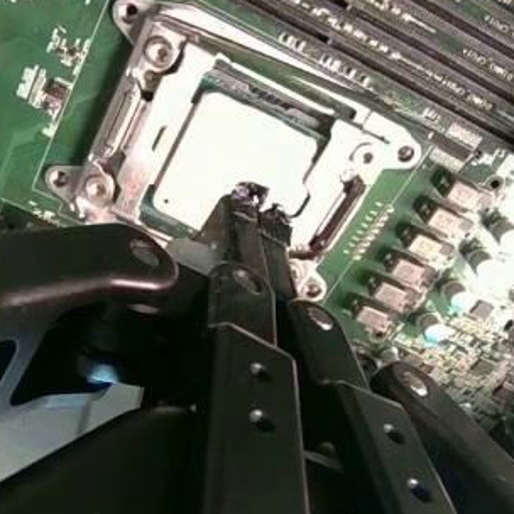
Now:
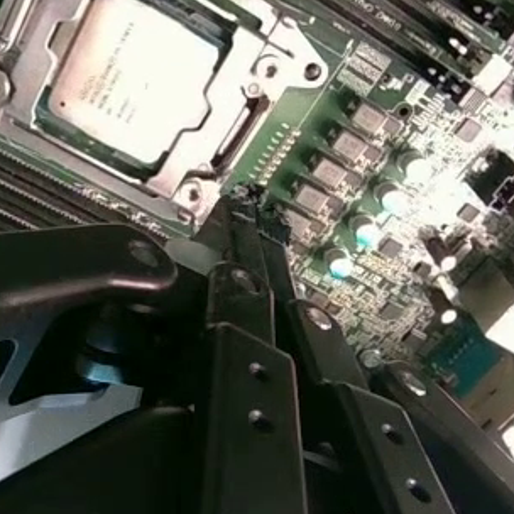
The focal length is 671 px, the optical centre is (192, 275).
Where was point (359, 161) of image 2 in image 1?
[453, 234]
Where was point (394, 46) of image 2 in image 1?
[486, 127]
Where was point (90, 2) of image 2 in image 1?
[193, 106]
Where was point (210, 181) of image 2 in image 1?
[307, 260]
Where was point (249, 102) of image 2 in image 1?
[345, 186]
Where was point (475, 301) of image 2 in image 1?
out of view
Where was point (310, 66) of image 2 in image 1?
[403, 149]
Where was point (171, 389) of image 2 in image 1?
on the gripper
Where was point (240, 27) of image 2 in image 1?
[338, 120]
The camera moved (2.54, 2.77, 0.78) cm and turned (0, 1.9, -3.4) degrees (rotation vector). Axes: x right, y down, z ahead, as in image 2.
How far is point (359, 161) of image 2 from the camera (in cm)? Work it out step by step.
Match in image 1: (453, 234)
Lens distortion: small
Without the rotation = (453, 234) rotated by (0, -1.9, 3.4) degrees = (430, 249)
Disparity in y = 249 - 161 = 88 px
Pixels from centre = 249 - 275 = -26 px
Depth = (focal length · move down - pixels from centre · move ahead) / disparity = (671 · 2.77 - (-26) · 0.78) / 88 = (1858.67 - (-20.28)) / 88 = 1878.95 / 88 = 21.4 cm
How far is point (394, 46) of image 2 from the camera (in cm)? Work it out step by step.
Match in image 1: (486, 127)
Lens distortion: small
Without the rotation = (486, 127) rotated by (0, -1.9, 3.4) degrees = (468, 146)
Disparity in y = 146 - 46 = 100 px
Pixels from centre = 146 - 275 = -129 px
Depth = (focal length · move down - pixels from centre · move ahead) / disparity = (671 · 2.77 - (-129) · 0.78) / 100 = (1858.67 - (-100.62)) / 100 = 1959.29 / 100 = 19.6 cm
